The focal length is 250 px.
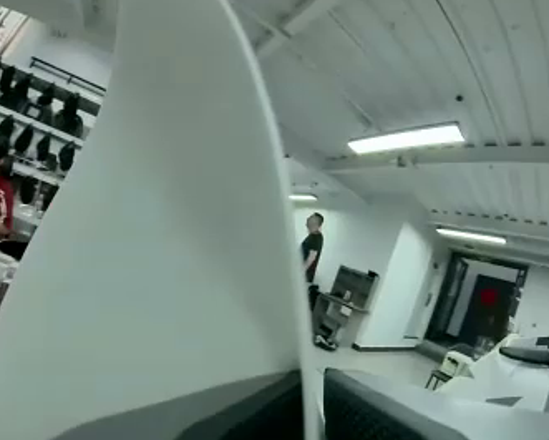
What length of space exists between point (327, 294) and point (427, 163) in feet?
8.948

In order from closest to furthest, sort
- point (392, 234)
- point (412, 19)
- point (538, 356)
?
point (538, 356) < point (412, 19) < point (392, 234)

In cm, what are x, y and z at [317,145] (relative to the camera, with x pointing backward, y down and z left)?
(-385.5, -118.4, -65.6)

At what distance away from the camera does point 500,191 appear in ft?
8.293

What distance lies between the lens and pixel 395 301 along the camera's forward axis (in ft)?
13.245

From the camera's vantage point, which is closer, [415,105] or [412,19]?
[412,19]

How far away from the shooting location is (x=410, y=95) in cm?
202.4

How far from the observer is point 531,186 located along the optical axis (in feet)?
6.741

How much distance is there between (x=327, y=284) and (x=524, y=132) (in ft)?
12.973

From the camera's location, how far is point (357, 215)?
4738 mm

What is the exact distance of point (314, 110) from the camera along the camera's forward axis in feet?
9.844

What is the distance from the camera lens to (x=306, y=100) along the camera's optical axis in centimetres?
287.3

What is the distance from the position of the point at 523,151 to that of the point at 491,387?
266.7cm

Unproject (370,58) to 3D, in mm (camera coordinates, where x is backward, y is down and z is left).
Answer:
(-1867, -1395, -768)

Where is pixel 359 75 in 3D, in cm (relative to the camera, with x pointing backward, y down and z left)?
(-211.5, -137.0, -74.6)

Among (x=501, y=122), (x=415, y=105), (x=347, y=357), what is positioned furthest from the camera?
(x=347, y=357)

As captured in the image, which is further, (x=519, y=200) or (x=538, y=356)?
(x=519, y=200)

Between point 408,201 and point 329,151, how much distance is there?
164.0cm

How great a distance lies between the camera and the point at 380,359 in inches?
135.89

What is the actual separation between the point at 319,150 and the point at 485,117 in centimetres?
255.9

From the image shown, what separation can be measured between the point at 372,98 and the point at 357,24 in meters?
0.861

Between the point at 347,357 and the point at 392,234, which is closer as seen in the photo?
the point at 347,357

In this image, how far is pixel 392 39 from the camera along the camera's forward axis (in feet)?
5.166
